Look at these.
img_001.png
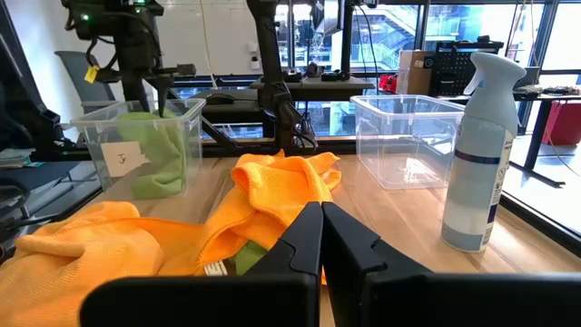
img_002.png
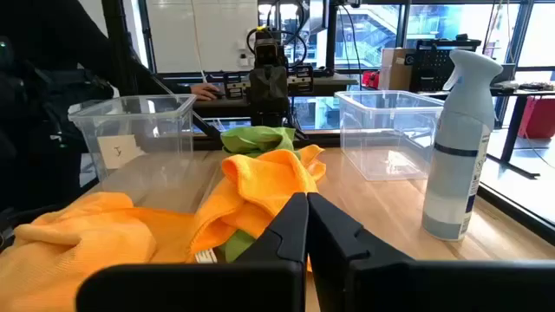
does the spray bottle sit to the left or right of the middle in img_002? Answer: right
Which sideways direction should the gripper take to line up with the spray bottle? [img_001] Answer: right
